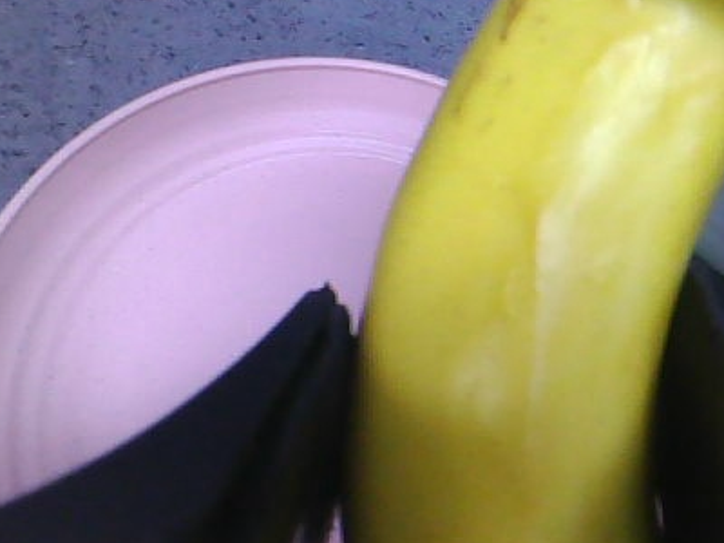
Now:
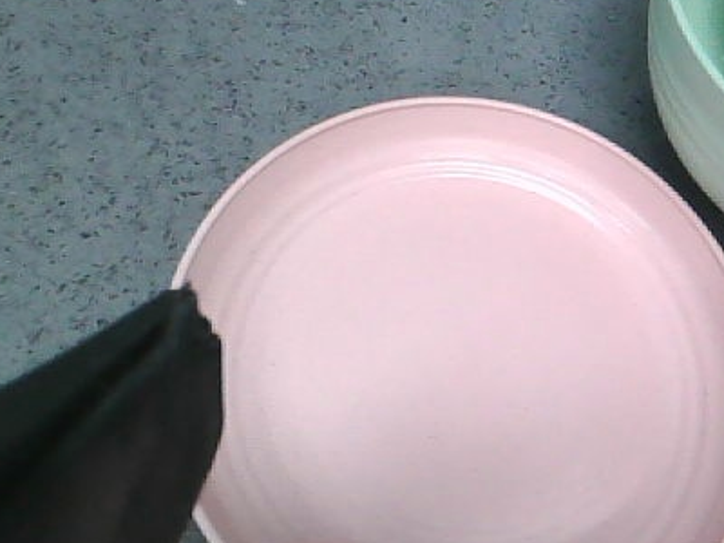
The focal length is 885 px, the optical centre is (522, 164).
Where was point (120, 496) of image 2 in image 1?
on the gripper
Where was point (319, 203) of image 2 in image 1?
[176, 179]
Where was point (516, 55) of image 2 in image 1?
[440, 14]
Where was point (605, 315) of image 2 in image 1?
hidden
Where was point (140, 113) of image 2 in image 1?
out of view
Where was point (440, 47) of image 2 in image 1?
out of view
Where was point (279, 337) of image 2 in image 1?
[107, 347]
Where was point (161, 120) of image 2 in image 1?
out of view
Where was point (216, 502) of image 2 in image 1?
out of view
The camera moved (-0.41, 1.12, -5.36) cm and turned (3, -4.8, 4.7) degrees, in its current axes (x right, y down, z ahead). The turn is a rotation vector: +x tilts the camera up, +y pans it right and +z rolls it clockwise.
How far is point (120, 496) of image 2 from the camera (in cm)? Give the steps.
Match in image 1: it moves with the camera, so can't triangulate
Depth ≈ 8.2 cm
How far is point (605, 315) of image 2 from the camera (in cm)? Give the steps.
Match in image 1: hidden, so can't triangulate
Depth ≈ 32.3 cm
